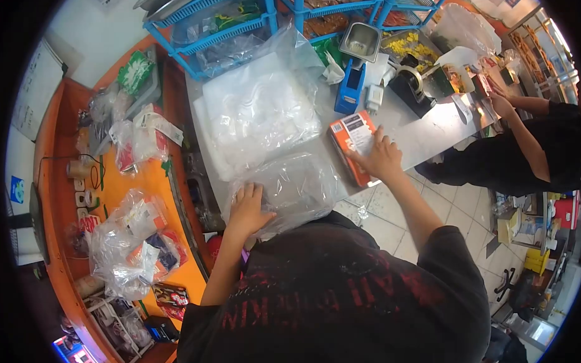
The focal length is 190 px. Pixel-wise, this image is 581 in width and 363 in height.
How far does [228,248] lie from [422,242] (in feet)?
1.261

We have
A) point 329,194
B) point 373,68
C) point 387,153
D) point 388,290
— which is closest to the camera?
point 388,290

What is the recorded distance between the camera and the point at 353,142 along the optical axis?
1.463ft

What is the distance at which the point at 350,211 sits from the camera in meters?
1.277

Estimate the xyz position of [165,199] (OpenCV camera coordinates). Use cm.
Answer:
(-40.5, 5.9, 52.8)

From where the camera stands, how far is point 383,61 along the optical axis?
1.595 feet

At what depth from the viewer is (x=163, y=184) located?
1.731ft

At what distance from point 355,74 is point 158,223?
768mm

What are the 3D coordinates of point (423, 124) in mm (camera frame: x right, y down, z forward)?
(426, -186, 495)

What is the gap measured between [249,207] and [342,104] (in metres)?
0.344

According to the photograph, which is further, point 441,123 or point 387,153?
point 441,123

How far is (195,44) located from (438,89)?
804mm

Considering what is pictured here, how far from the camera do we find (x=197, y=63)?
1.547 feet

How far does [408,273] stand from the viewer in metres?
0.175

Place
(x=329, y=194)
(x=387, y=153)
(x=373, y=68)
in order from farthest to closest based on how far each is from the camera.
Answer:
1. (x=373, y=68)
2. (x=329, y=194)
3. (x=387, y=153)

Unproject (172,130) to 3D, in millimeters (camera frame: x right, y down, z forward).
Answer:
(-401, -170, 550)

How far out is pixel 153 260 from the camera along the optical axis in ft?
1.315

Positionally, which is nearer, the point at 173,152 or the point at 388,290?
the point at 388,290

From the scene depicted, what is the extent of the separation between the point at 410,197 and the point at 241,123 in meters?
0.432

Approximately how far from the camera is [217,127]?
48.5cm

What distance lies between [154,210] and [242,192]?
317 millimetres

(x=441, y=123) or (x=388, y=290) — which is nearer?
(x=388, y=290)

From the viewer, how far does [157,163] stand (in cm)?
52.6
